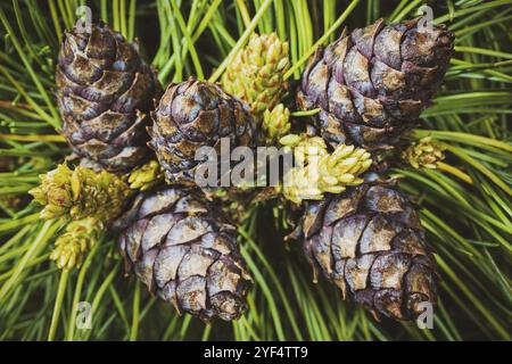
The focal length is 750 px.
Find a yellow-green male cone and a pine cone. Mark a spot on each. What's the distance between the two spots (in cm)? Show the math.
Yellow-green male cone: pixel (81, 193), depth ≈ 29.8 cm
Pine cone: pixel (376, 82), depth ≈ 28.8 cm
Difference across the image ≈ 12.3 cm
Depth difference = 29.8 - 28.8 = 1.0 cm
Straight-line distance = √(difference across the image² + depth difference²) = √(12.3² + 1.0²) = 12.3 cm
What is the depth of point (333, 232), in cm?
30.7
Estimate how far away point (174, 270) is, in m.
0.303
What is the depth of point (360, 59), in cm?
29.0
